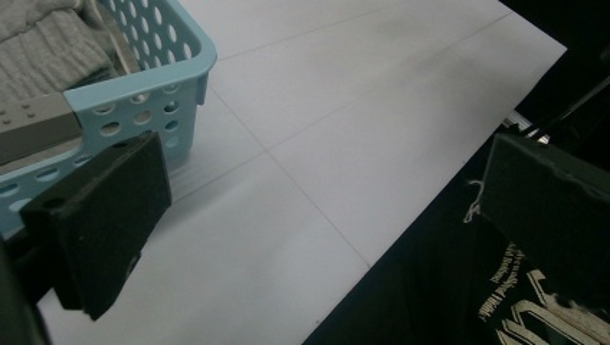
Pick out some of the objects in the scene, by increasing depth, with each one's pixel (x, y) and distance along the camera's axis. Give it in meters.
- light blue plastic basket: [174, 55], 0.168 m
- gray folded cloth: [46, 46], 0.171 m

